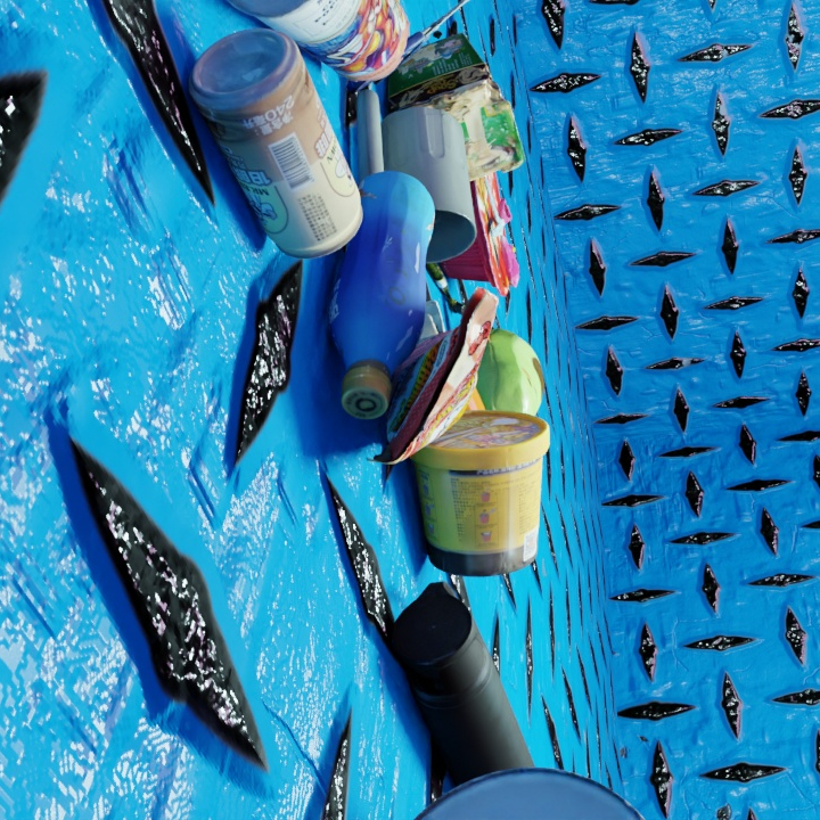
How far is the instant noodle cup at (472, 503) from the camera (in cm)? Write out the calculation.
Edge pixels: (481, 410), (481, 576)
Actual size parallel to the image plane: about 13.7 cm
Size in pixels = 576 - 410 = 166 px
Focal length: about 1050 px
Distance from the camera = focal length * actual size / size in pixels = 1050 * 13.7 / 166 = 86.7 cm
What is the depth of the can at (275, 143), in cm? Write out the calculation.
Edge pixels: (225, 36), (333, 252)
Actual size parallel to the image plane: about 12.9 cm
Size in pixels = sqrt((333 - 225)^2 + (252 - 36)^2) = 241 px
Distance from the camera = focal length * actual size / size in pixels = 1050 * 12.9 / 241 = 56.2 cm
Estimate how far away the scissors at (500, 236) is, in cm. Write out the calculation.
Edge pixels: (486, 176), (518, 283)
Actual size parallel to the image plane: about 12.1 cm
Size in pixels = sqrt((518 - 486)^2 + (283 - 176)^2) = 112 px
Distance from the camera = focal length * actual size / size in pixels = 1050 * 12.1 / 112 = 113.4 cm
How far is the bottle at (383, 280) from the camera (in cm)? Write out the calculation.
Edge pixels: (404, 174), (356, 418)
Actual size parallel to the image plane: about 17.1 cm
Size in pixels = sqrt((404 - 356)^2 + (418 - 174)^2) = 249 px
Distance from the camera = focal length * actual size / size in pixels = 1050 * 17.1 / 249 = 72.1 cm
